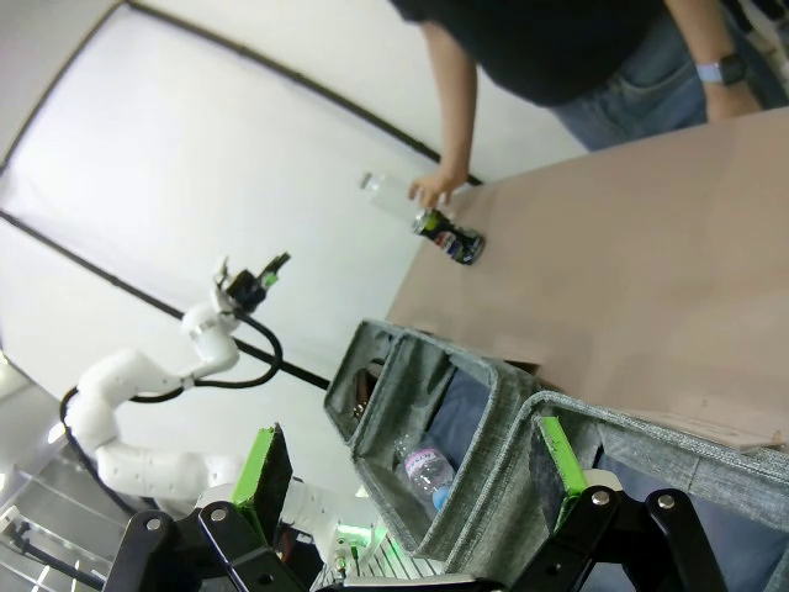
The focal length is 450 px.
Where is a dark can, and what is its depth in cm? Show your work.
Location: (461, 243)
Edge pixels: (415, 218), (479, 253)
Size in pixels = √((479 - 415)² + (253 - 218)²) = 73 px
Actual size ≈ 13.4 cm
Depth = focal length × actual size / size in pixels = 450 × 13.4 / 73 = 82.6 cm
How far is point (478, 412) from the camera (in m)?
0.570
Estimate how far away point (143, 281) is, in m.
1.418
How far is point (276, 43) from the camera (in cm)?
157.0
